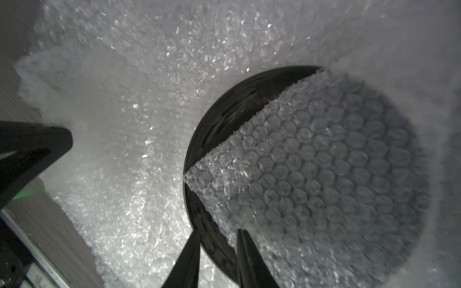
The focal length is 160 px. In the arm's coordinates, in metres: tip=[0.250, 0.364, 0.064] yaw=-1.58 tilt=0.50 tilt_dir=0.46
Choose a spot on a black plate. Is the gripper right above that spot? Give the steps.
Black plate: pixel (225, 120)
Going straight down, the gripper lands at: (231, 224)
Error right in the image ≈ -0.009 m
Error up in the image ≈ 0.067 m
Image right, in the arm's axes = (cos(yaw), sin(yaw)) = (cos(-1.58), sin(-1.58)) = (-0.009, -1.000)
Image up, in the arm's axes = (-sin(yaw), cos(yaw)) = (1.000, -0.009)
Move = error right × image right + error up × image up = -0.009 × (-0.009, -1.000) + 0.067 × (1.000, -0.009) = (0.067, 0.008) m
Target = tip + move = (0.250, 0.364) + (0.067, 0.008) = (0.317, 0.372) m
Length of the move = √(0.067² + 0.008²) = 0.067 m
Lined up (within 0.02 m)? 0.067 ≥ 0.02, so no
